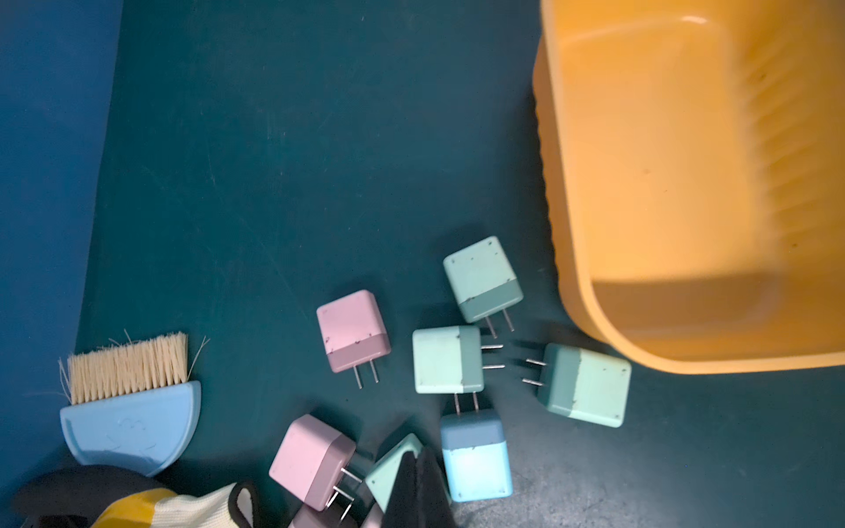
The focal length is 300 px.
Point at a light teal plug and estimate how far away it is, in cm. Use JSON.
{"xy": [585, 378], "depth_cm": 18.3}
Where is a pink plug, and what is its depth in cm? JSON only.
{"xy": [353, 331], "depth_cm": 20.5}
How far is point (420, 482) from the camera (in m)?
0.08
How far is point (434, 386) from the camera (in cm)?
19.7
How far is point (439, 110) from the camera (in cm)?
23.7
